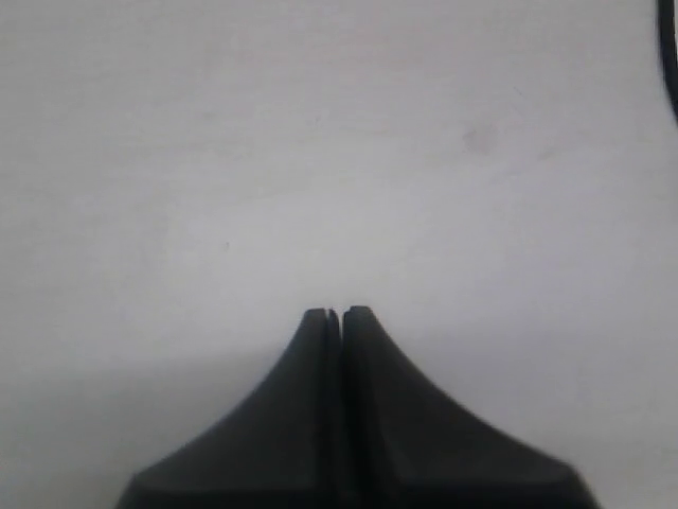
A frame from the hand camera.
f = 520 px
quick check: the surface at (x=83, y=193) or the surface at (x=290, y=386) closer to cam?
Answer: The surface at (x=290, y=386).
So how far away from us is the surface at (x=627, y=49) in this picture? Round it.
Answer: 28 cm.
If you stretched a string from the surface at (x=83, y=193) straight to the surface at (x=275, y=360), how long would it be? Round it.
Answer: 13 cm.
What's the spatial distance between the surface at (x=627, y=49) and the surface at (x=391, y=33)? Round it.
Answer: 13 cm.
